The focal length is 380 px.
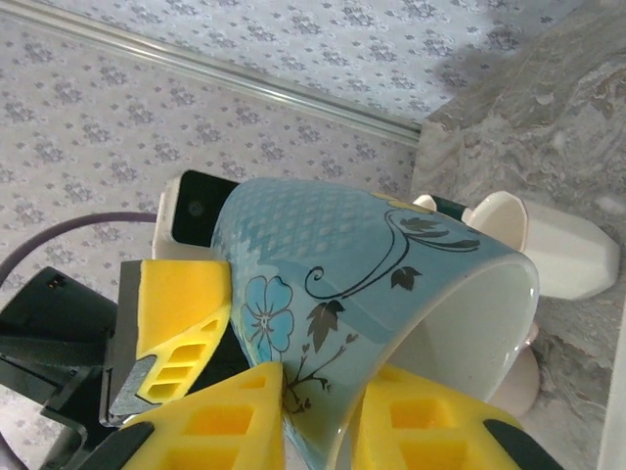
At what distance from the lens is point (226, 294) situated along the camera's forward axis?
12.4cm

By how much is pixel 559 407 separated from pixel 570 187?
219mm

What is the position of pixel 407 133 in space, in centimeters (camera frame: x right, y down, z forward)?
(20.2, -22.1, 82.8)

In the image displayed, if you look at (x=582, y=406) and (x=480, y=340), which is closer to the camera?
(x=480, y=340)

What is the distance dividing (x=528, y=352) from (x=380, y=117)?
0.568m

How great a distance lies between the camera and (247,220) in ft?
0.420

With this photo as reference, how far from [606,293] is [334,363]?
0.356 meters

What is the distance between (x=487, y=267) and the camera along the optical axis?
81 millimetres

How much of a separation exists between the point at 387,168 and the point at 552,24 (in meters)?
0.398

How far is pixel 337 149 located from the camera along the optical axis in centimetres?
80.9

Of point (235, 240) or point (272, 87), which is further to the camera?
point (272, 87)

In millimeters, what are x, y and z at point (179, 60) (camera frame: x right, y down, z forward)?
(-260, -337, 730)

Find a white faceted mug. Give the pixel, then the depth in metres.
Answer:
[562, 251], 0.299 metres

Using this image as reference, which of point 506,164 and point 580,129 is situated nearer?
point 580,129

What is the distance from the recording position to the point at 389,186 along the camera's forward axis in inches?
32.65

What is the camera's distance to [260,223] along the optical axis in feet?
0.399

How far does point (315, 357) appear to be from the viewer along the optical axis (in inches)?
3.35

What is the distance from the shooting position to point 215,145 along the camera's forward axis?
2.468 ft
